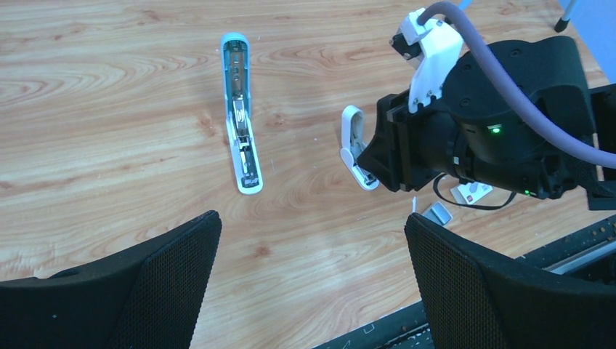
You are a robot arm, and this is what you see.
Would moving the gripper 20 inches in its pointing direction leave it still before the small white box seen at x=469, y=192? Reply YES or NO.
NO
